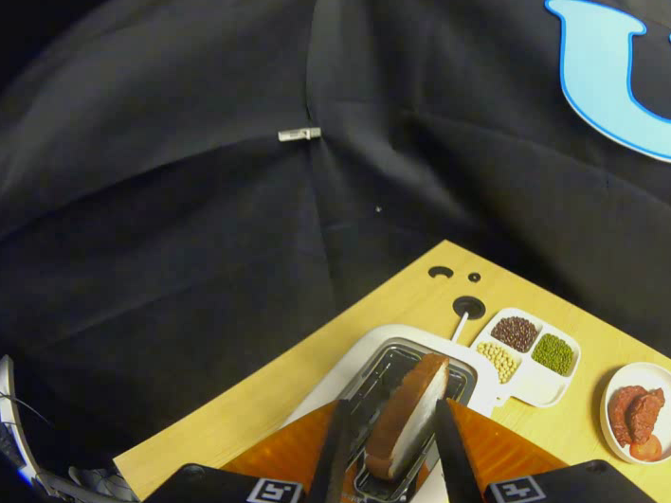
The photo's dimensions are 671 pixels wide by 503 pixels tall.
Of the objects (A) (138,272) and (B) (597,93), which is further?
(A) (138,272)

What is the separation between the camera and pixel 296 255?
0.852 metres

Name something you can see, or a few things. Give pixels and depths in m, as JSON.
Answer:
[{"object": "wooden table", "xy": [227, 422], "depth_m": 0.336}]

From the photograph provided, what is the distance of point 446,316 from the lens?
45.6cm

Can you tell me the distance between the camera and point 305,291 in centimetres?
88.4

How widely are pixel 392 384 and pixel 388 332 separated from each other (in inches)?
2.20

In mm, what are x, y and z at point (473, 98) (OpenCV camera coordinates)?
(231, -331, 465)

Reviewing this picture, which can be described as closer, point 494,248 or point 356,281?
point 494,248

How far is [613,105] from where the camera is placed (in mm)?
268

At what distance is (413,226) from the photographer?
0.769m

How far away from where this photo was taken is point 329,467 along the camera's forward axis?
79mm

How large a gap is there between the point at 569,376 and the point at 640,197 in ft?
1.137

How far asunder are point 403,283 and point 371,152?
37.7 cm

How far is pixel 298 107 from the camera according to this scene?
2.213 feet

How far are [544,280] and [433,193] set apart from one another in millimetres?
328

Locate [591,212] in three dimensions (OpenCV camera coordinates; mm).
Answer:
(421, -91, 389)

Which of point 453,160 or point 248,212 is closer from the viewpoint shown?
point 453,160

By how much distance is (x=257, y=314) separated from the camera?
841mm
